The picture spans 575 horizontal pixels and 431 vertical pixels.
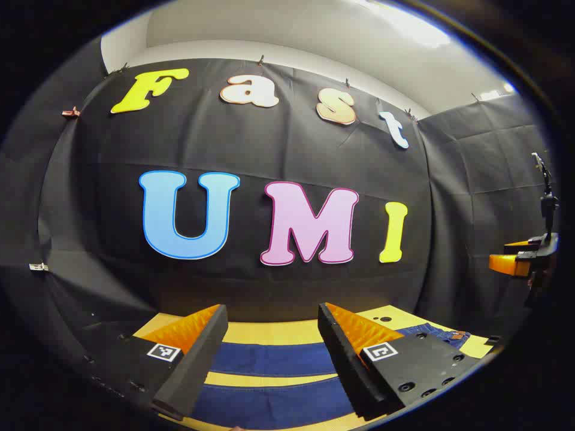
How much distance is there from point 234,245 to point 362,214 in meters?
0.49

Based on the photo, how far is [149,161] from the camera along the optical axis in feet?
1.62

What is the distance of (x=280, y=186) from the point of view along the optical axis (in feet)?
1.96

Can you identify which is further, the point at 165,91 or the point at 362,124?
the point at 362,124

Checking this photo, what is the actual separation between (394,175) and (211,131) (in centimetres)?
79.8

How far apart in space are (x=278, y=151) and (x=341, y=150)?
268 mm

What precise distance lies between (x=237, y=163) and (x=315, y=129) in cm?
34.6

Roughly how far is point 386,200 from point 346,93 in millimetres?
627

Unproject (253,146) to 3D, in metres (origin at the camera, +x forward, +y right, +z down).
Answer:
(0.576, -0.108, -0.253)

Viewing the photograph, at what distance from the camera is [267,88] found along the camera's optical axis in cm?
59.4

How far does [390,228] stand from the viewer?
2.494ft

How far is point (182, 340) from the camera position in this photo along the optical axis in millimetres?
74

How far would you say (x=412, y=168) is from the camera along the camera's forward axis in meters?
0.84

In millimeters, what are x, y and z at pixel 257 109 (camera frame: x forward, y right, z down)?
(586, -100, -433)

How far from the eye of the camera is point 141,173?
486mm

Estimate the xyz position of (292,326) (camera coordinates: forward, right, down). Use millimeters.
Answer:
(612, 28, 475)

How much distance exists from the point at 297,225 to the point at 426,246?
81.0 cm

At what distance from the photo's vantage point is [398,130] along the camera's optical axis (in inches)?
33.00

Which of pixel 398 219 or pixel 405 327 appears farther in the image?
pixel 398 219

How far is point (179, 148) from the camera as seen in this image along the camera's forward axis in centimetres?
51.3
